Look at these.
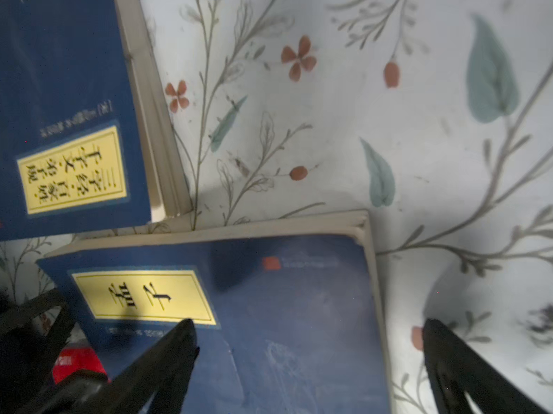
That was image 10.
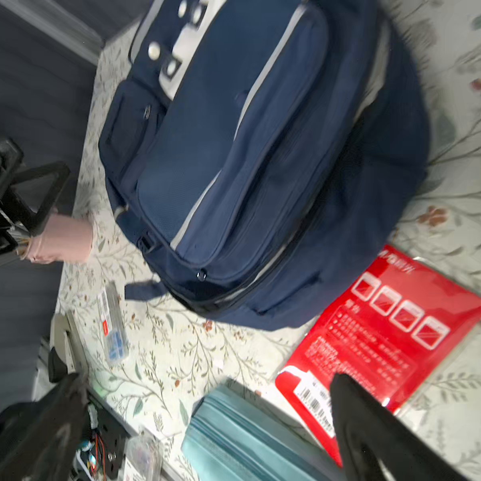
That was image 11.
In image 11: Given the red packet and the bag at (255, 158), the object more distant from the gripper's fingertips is the red packet.
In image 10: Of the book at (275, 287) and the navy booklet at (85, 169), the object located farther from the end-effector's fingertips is the navy booklet.
